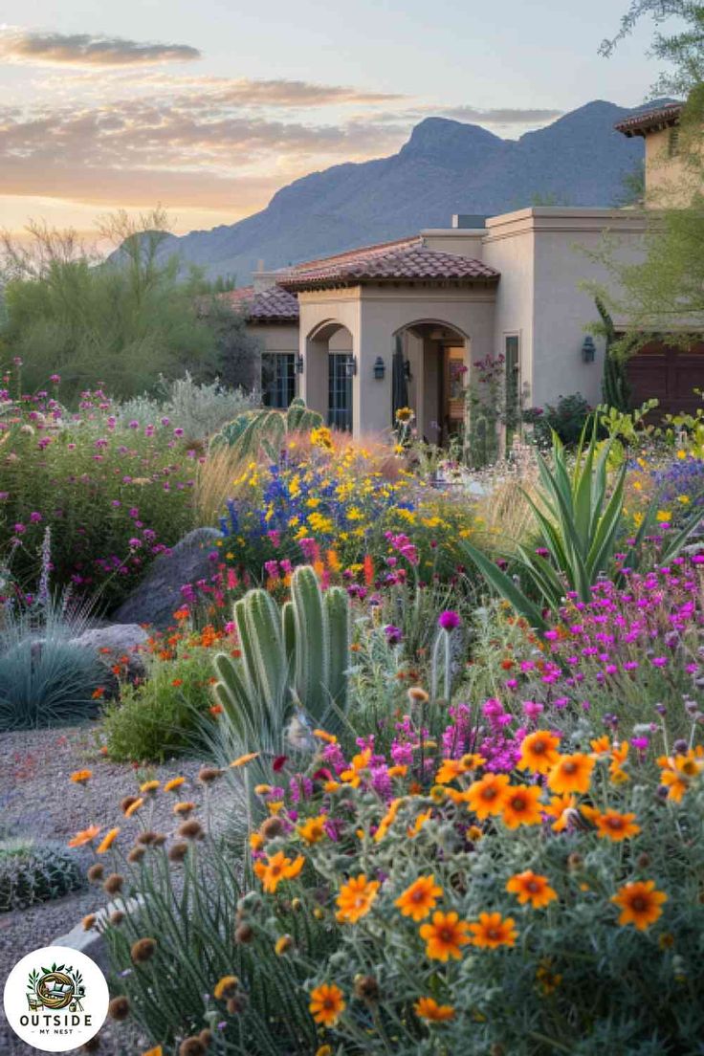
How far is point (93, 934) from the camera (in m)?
3.832
